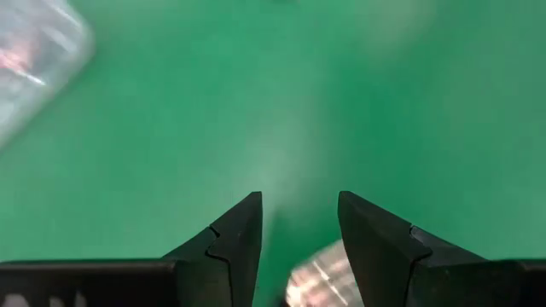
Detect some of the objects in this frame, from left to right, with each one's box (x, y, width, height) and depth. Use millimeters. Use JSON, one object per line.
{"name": "clear plastic container", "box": [0, 0, 92, 146], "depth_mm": 152}
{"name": "shiny plastic package", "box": [285, 240, 79, 67], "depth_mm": 125}

